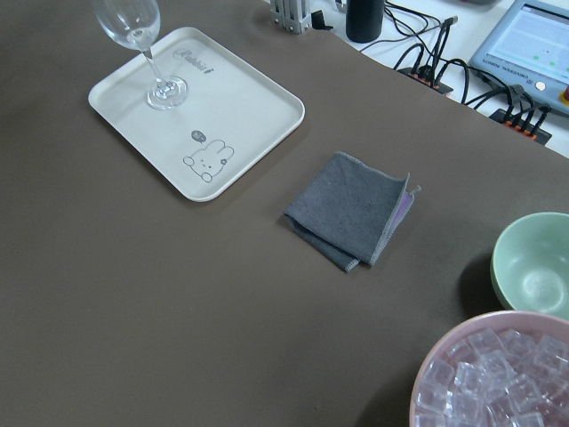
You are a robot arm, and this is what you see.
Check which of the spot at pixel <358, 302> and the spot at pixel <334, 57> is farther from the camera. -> spot at pixel <334, 57>
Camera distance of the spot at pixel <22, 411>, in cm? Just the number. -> 46.4
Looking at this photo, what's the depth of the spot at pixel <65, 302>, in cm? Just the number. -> 53.9
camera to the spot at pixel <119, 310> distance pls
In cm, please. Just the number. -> 52.3
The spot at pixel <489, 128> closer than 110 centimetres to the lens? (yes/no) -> yes
